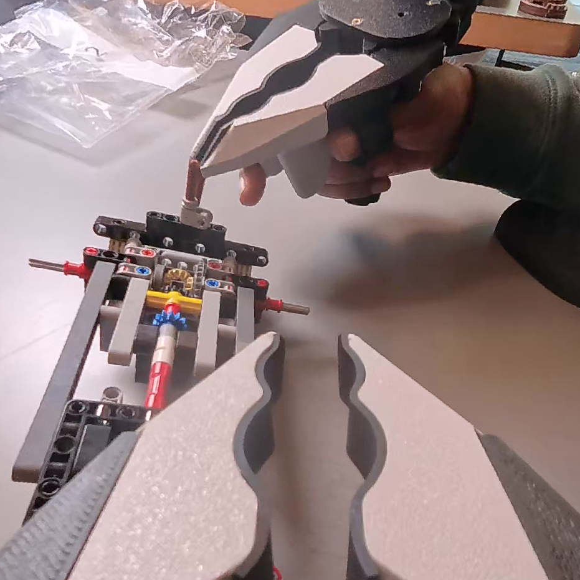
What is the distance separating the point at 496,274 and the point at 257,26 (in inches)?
18.63

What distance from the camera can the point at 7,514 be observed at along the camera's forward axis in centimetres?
19.1

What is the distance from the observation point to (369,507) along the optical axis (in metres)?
0.07

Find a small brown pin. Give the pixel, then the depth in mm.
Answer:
[194,184], 257 mm

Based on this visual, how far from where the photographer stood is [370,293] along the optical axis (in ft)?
1.04

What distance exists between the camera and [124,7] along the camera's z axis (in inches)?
22.90

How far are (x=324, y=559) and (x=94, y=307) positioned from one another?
0.14 meters

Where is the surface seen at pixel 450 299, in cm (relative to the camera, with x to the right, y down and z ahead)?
(10.2, 0.9, 31.5)

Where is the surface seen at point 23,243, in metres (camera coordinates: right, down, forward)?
(-0.166, -0.025, 0.337)

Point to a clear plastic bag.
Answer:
[84,60]

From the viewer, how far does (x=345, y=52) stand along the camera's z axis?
11.81 inches

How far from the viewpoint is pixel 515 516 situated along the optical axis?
7.2 centimetres

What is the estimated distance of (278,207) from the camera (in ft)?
1.28

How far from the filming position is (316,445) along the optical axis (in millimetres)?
224
